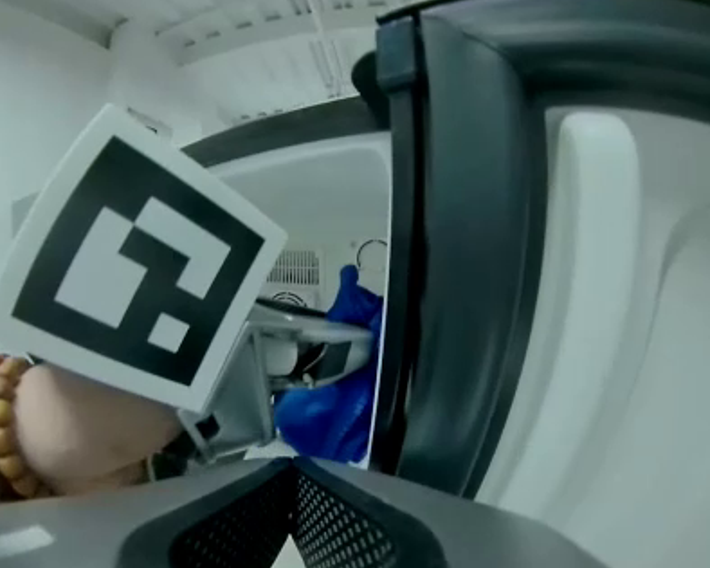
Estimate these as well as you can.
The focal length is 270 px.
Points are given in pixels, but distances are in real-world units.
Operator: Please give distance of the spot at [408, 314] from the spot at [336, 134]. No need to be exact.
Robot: about 0.10 metres
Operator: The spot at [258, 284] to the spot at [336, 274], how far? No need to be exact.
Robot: about 0.27 metres
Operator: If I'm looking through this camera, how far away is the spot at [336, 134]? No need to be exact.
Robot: about 0.13 metres
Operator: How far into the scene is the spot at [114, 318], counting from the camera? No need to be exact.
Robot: about 0.06 metres
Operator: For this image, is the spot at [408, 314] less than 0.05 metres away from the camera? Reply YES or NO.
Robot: NO
